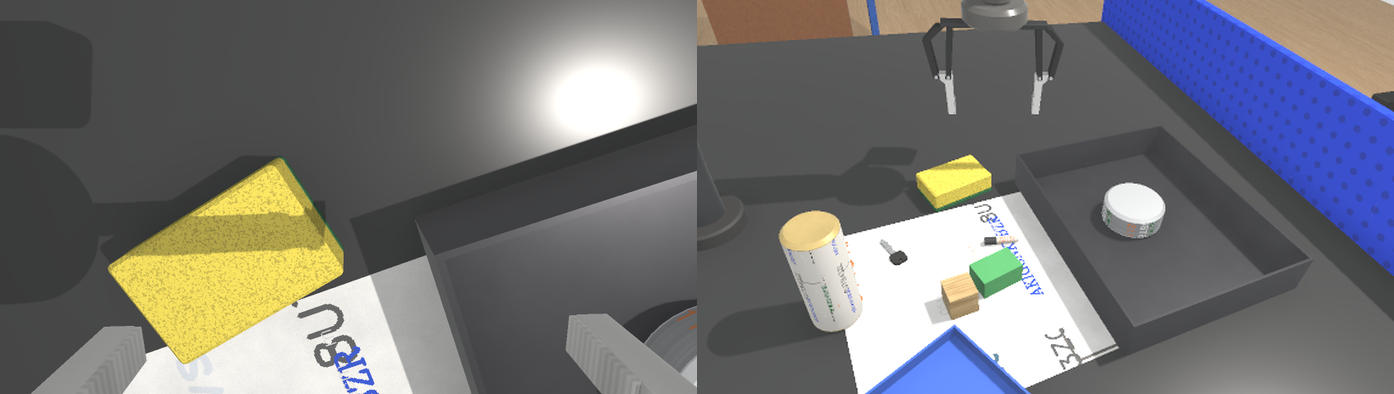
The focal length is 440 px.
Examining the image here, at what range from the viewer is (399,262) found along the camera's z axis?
23.3cm

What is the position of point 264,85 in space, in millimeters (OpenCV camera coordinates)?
(-40, -54, 213)

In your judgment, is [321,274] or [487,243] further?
[321,274]

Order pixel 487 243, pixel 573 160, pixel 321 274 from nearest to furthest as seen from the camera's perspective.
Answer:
1. pixel 487 243
2. pixel 321 274
3. pixel 573 160

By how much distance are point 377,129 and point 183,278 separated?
114 mm

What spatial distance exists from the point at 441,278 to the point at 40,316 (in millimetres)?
216

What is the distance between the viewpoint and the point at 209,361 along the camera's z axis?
0.25 meters

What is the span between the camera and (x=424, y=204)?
0.742 ft

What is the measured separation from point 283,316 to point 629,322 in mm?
186

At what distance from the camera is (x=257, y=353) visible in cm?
24.5

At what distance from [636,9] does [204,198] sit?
225 millimetres

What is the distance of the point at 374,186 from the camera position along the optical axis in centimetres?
22.4

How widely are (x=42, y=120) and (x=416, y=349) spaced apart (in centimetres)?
22.5

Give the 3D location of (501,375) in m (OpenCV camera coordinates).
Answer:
(0.085, 0.099, 0.245)

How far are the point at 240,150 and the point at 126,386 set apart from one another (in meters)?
0.14

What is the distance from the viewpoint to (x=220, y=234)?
19.6 centimetres

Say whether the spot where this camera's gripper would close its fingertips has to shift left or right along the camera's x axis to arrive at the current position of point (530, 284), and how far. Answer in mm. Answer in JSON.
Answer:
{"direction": "right", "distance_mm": 94}

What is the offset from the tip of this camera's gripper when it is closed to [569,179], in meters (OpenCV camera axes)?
(0.100, -0.043, 0.096)

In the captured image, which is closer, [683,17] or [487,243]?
[487,243]

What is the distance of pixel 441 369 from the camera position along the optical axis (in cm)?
24.7

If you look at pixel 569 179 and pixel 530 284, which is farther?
pixel 530 284

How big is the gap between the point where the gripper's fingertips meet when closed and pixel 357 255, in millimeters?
125

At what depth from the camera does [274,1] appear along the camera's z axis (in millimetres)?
204

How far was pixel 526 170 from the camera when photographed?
222mm

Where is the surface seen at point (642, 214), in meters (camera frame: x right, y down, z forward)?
(0.149, 0.009, 0.224)

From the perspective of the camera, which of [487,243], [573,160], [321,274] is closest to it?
[487,243]
